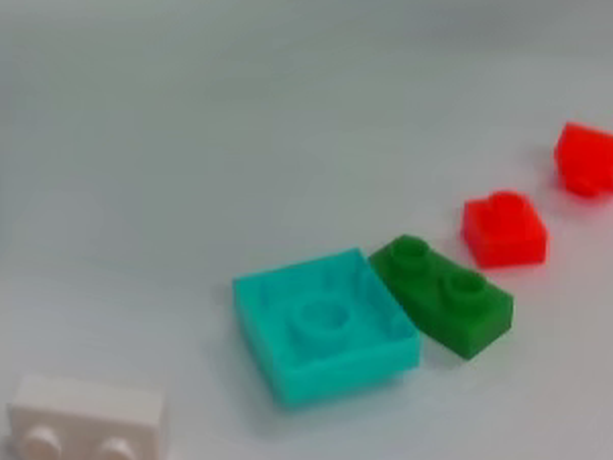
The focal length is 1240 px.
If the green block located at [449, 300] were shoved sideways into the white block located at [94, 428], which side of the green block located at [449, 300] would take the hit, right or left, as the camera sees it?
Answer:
Left
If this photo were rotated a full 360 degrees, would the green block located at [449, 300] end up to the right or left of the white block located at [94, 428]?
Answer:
Right
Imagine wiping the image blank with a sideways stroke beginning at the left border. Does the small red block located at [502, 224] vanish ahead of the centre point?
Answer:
No
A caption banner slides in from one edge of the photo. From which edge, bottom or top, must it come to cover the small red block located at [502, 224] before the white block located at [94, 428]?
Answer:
Top
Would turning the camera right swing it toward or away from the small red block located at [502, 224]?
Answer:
Toward
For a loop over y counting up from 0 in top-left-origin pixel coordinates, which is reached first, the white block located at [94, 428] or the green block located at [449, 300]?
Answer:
The green block
